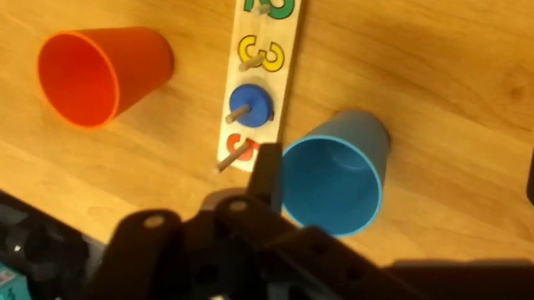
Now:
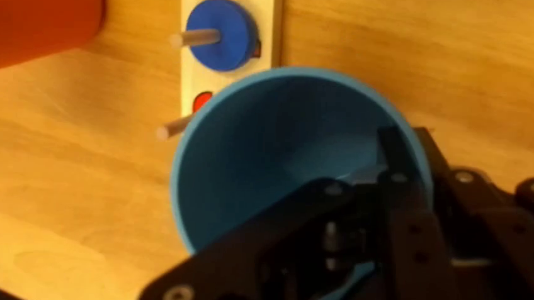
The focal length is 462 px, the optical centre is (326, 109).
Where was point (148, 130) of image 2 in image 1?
[193, 144]
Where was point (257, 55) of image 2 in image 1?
[271, 119]
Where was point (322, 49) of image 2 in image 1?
[311, 118]
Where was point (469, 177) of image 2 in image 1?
on the gripper
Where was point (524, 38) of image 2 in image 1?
[425, 135]
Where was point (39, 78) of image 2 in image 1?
hidden
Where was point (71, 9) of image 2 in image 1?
[155, 74]
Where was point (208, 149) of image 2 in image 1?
hidden
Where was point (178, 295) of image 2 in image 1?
on the gripper
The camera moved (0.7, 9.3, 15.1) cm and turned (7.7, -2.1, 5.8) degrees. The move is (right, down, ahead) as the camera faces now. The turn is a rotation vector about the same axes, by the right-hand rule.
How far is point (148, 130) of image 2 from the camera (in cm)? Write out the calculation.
Same point in image 1: (193, 144)
Lens distortion: small
Corrected for the turn = (193, 144) rotated by (-7.7, 2.1, -5.8) degrees = (216, 219)
Parallax in y = 219 − 130 = 89 px
Pixels from centre = 219 − 109 = 110 px
Depth = (focal length × move down − pixels from centre × move ahead) / parallax = (462 × 9.3 − 110 × 15.1) / 89 = (4296.6 − 1661) / 89 = 2635.6 / 89 = 29.6 cm
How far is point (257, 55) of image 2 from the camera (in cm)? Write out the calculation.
Same point in image 1: (271, 119)
Lens distortion: small
Corrected for the turn = (271, 119) rotated by (-7.7, 2.1, -5.8) degrees = (292, 186)
Parallax in y = 186 − 55 = 131 px
Pixels from centre = 186 − 109 = 77 px
Depth = (focal length × move down − pixels from centre × move ahead) / parallax = (462 × 9.3 − 77 × 15.1) / 131 = (4296.6 − 1162.7) / 131 = 3133.9 / 131 = 23.9 cm
